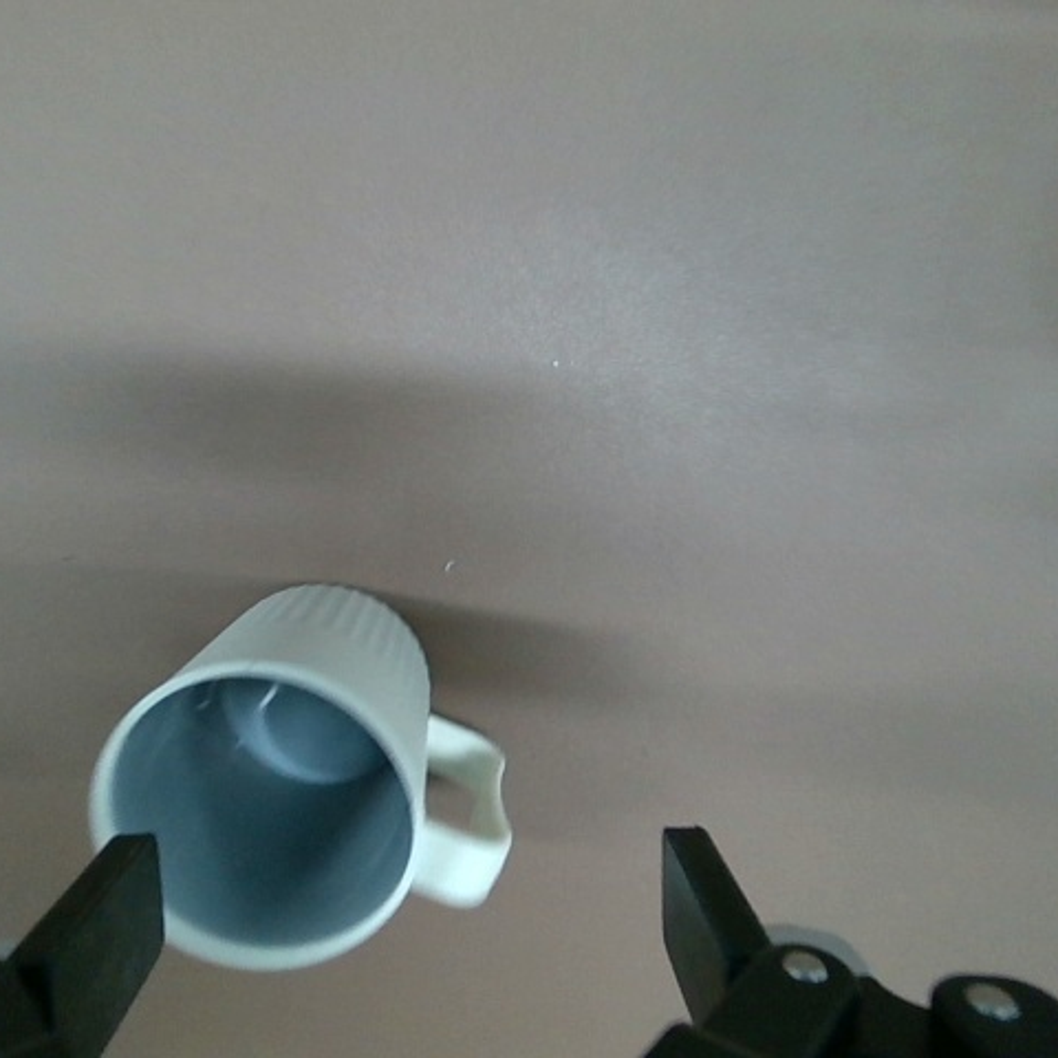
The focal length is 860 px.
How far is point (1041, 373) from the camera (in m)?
0.28
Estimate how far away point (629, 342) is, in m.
0.28
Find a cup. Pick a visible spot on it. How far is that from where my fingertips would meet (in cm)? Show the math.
Where the fingertips would meet: at (414, 843), depth ≈ 16.4 cm
Cup: at (276, 761), depth ≈ 30.2 cm
Ahead = object depth - fingertip depth = 30.2 - 16.4 = 13.8 cm
Right of the fingertips ≈ -5.8 cm
Down from the fingertips ≈ 2.2 cm
Total distance = √(ahead² + right² + down²) = √(13.8² + (-5.8)² + 2.2²) = 15.1 cm
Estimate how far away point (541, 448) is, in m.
0.29
